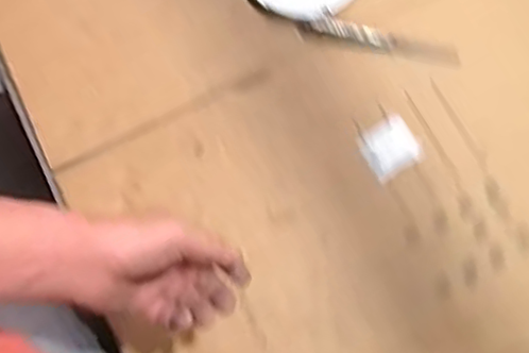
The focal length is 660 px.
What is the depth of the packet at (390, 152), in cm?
71.5
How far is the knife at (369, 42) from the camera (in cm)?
74.8
